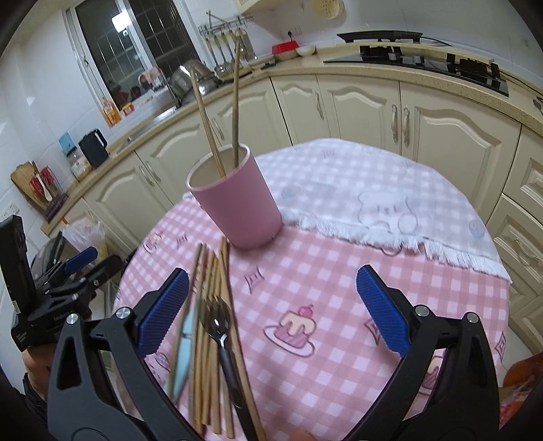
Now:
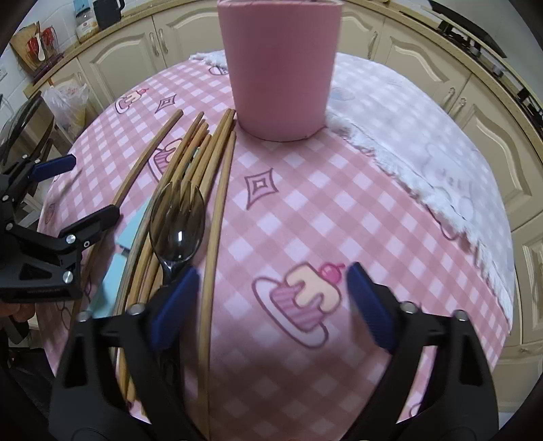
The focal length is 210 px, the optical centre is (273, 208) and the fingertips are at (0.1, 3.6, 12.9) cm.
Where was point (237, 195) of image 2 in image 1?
[243, 287]
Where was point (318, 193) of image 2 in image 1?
[287, 270]
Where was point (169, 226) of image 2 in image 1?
[210, 318]
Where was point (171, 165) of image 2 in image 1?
[200, 282]
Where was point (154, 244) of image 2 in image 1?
[205, 327]
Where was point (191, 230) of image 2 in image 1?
[222, 317]
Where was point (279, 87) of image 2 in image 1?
[241, 221]
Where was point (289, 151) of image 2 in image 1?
[265, 251]
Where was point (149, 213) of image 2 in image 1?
[197, 312]
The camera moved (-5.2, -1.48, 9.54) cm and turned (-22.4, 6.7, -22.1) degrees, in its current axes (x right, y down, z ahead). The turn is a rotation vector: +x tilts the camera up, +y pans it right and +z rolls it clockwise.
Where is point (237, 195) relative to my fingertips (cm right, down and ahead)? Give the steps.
Match in image 1: (243, 287)
Lens distortion: too large to triangulate
Depth ≈ 14.2 cm
Right of the camera = (x - centre x) × depth / focal length = (237 - 273) × 14.2 / 210 = -2.4 cm
Down from the camera = (y - centre y) × depth / focal length = (195 - 208) × 14.2 / 210 = -0.9 cm
From the fingertips = (right, down, depth) - fingertips = (-2.4, -0.9, 14.2) - (0.1, 3.6, 12.9) = (-2.5, -4.5, 1.3) cm
Would closing now pinch that exact spot? no
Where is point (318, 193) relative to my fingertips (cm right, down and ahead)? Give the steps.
Match in image 1: (287, 270)
Lens distortion: small
Corrected for the turn = (287, 270) rotated by (22.4, -6.7, 22.1) degrees = (255, 184)
Shift in x = 255 - 318 = -63 px
Pixels from centre = 255 - 273 = -18 px
Depth = (focal length × move right - pixels from centre × move ahead) / shift = (210 × (-5.2) - (-18) × 9.54) / (-63) = (-1092 - (-171.72)) / (-63) = -920.28 / (-63) = 14.6 cm
Right of the camera = (x - centre x) × depth / focal length = (318 - 273) × 14.6 / 210 = 3.1 cm
Down from the camera = (y - centre y) × depth / focal length = (193 - 208) × 14.6 / 210 = -1.0 cm
From the fingertips = (right, down, depth) - fingertips = (3.1, -1.0, 14.6) - (0.1, 3.6, 12.9) = (3.0, -4.6, 1.7) cm
Would closing now pinch that exact spot? no
